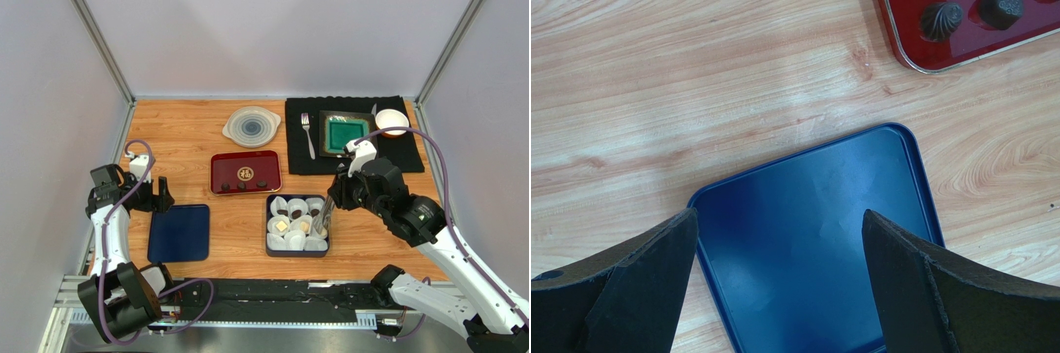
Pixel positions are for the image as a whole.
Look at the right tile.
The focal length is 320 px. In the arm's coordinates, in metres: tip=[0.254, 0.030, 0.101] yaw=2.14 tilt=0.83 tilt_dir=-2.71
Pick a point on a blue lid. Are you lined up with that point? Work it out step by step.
Blue lid: at (810, 253)
Where the gripper would land, going straight down: (762, 197)
Offset right in the picture ≈ 0.039 m
Offset up in the picture ≈ -0.045 m
Picture right, in the arm's axes = (cos(yaw), sin(yaw)) = (cos(2.14), sin(2.14)) = (-0.539, 0.842)
Picture up, in the arm's axes = (-sin(yaw), cos(yaw)) = (-0.842, -0.539)
Move = offset right × picture right + offset up × picture up = 0.039 × (-0.539, 0.842) + (-0.045) × (-0.842, -0.539) = (0.017, 0.057) m
Goal = tip + move = (0.254, 0.030) + (0.017, 0.057) = (0.271, 0.087) m
Distance to move = √(0.017² + 0.057²) = 0.059 m
Lined up (within 0.02 m)? 0.059 ≥ 0.02, so no
